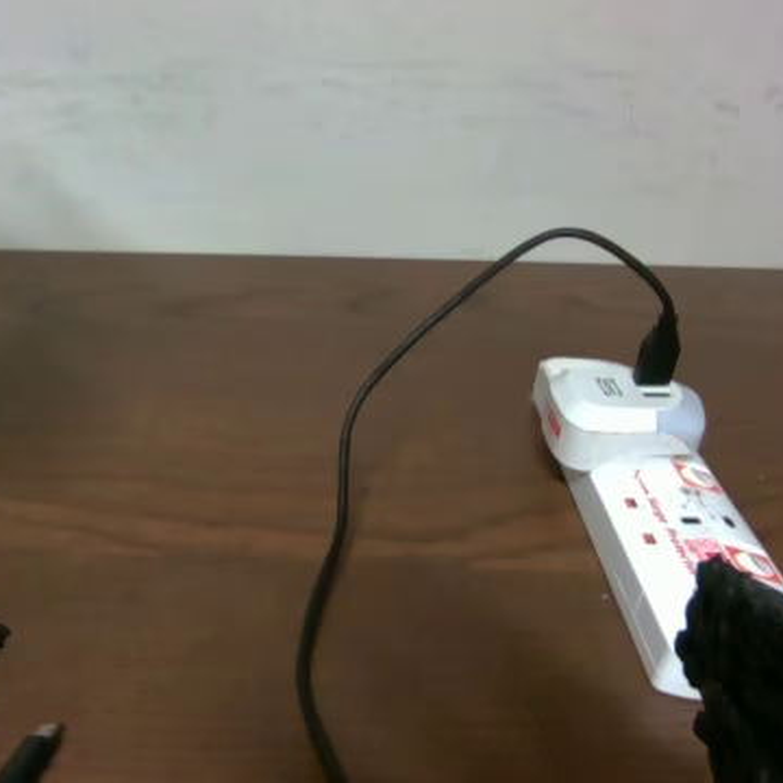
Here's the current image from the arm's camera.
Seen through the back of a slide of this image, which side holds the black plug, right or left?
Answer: left
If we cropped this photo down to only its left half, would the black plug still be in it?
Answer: no
